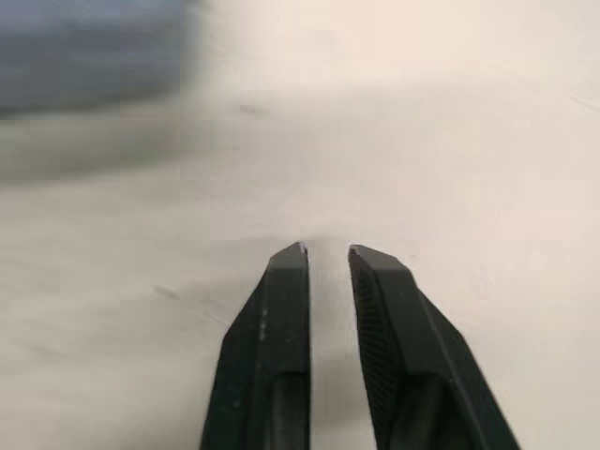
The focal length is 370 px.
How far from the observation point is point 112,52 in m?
0.103

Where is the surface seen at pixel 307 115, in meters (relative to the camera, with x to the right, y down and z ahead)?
(0.003, -0.038, 0.124)

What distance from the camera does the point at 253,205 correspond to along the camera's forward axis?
0.114m

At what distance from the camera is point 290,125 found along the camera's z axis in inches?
4.80

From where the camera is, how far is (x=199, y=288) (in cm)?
10.5

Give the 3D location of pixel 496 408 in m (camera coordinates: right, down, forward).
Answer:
(0.031, 0.029, 0.058)

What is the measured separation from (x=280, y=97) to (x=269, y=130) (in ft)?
0.041

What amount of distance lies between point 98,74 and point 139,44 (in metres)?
0.015

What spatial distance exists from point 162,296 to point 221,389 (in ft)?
0.169

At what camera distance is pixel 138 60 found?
0.109m

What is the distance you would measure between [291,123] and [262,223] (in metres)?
0.036

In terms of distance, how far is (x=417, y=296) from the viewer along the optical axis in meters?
0.070

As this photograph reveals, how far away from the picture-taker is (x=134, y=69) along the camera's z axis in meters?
0.109

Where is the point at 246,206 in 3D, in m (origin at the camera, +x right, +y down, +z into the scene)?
(-0.016, -0.006, 0.114)

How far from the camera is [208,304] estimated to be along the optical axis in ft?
0.342

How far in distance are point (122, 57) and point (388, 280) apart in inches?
3.82

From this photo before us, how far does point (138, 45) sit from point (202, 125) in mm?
28

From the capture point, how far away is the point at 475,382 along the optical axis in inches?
2.37
